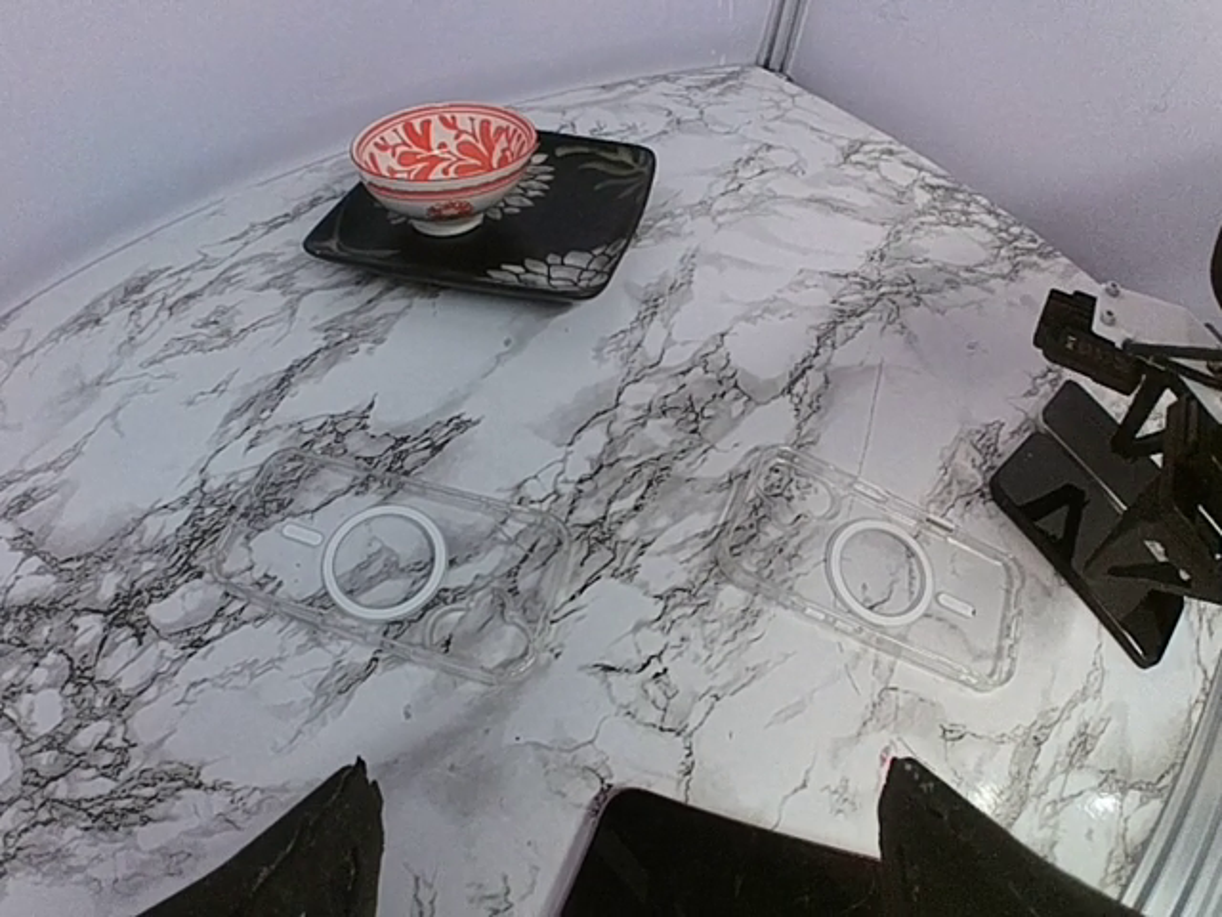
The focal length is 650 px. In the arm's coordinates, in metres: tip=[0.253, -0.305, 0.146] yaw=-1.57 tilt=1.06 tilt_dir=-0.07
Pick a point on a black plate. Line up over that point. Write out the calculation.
Black plate: at (554, 239)
Spot straight below the gripper: (584, 844)
Error right in the picture ≈ -0.029 m
Error up in the picture ≈ 0.333 m
Picture right, in the arm's axes = (cos(yaw), sin(yaw)) = (cos(-1.57), sin(-1.57)) = (0.001, -1.000)
Picture up, in the arm's axes = (-sin(yaw), cos(yaw)) = (1.000, 0.001)
Move = error right · picture right + error up · picture up = -0.029 · (0.001, -1.000) + 0.333 · (1.000, 0.001) = (0.333, 0.029) m
New position = tip + move = (0.253, -0.305) + (0.333, 0.029) = (0.586, -0.276) m
Length of the move = √(0.333² + 0.029²) = 0.334 m
Already lined up (within 0.02 m)? 0.334 ≥ 0.02, so no
